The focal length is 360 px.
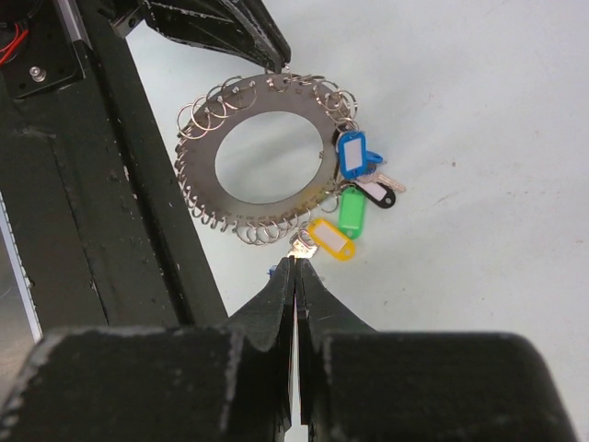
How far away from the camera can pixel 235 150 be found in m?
0.339

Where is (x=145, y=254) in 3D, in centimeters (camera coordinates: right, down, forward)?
(-13.8, 2.8, 32.4)

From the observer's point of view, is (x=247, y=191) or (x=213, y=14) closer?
(x=213, y=14)

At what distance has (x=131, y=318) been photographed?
31.6cm

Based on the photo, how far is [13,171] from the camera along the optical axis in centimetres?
33.5

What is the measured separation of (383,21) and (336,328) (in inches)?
14.27

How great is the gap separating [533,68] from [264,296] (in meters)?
0.379

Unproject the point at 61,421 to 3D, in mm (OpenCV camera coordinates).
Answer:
(-20, 16, 30)

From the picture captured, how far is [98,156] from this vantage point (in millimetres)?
337

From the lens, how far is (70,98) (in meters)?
0.345

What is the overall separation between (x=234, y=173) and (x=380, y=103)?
15.4cm

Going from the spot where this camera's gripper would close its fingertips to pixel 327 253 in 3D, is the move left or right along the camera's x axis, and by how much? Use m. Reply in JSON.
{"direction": "right", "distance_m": 0.027}

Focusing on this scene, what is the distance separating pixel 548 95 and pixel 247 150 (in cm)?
29.2

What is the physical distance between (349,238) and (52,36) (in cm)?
34.6

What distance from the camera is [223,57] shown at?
352 mm

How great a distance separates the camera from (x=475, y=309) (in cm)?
31.5

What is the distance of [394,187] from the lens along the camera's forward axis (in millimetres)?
328

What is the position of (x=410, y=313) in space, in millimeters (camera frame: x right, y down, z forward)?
(99, 79, 315)

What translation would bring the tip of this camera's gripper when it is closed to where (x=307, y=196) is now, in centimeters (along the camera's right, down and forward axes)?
(0.9, -4.0, 17.2)

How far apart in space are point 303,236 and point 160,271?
132 millimetres

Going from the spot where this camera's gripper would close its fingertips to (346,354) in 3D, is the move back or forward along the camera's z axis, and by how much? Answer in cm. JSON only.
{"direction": "back", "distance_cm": 11.7}

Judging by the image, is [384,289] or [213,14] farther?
[384,289]

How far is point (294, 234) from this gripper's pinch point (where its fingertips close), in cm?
17.7

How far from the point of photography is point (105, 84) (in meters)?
0.354
